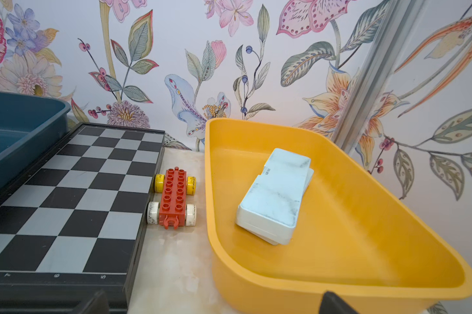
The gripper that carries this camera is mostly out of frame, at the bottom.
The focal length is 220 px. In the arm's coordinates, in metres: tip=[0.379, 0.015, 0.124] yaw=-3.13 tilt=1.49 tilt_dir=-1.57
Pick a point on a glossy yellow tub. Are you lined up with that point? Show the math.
Glossy yellow tub: at (362, 250)
Spot straight below the gripper: below the picture
Gap right in the picture ≈ 0.217 m
Gap up in the picture ≈ 0.154 m
Picture right, in the arm's axes = (cos(yaw), sin(yaw)) = (cos(-3.13), sin(-3.13)) = (-1.000, -0.012)
Picture up, in the arm's axes = (-sin(yaw), cos(yaw)) = (0.012, -1.000)
Move = gap right · picture right + gap up · picture up = 0.217 · (-1.000, -0.012) + 0.154 · (0.012, -1.000) = (-0.215, -0.157) m
Target = tip + move = (0.379, 0.015) + (-0.215, -0.157) = (0.164, -0.142) m
Length of the move = √((-0.215)² + (-0.157)²) = 0.266 m
Lined up (within 0.02 m)? 0.266 ≥ 0.02, so no
